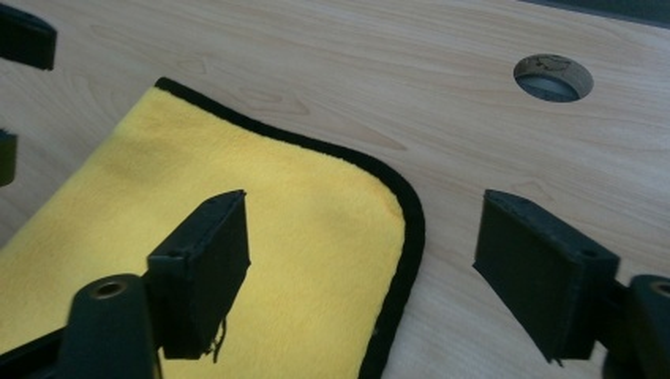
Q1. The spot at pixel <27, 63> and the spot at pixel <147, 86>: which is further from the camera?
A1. spot at pixel <147, 86>

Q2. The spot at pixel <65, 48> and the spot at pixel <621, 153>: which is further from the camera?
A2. spot at pixel <65, 48>

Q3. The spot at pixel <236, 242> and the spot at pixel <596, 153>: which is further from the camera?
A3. spot at pixel <596, 153>

